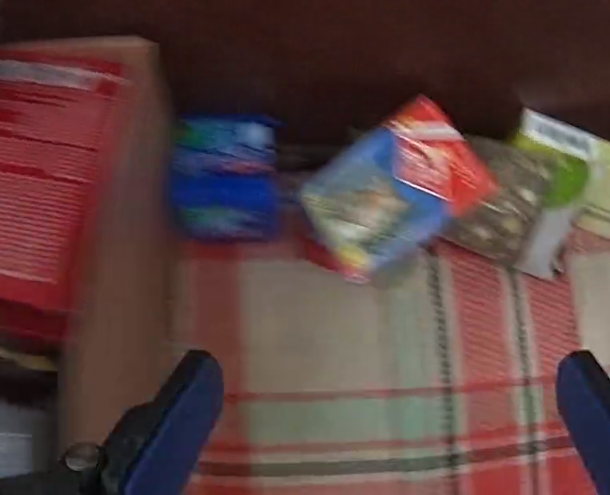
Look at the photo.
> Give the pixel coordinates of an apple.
Not in frame.
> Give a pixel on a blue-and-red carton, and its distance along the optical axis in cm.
(390, 192), 24.3 centimetres
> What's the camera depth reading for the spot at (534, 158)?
Approximately 25.3 centimetres.
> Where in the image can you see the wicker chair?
Not in this picture.
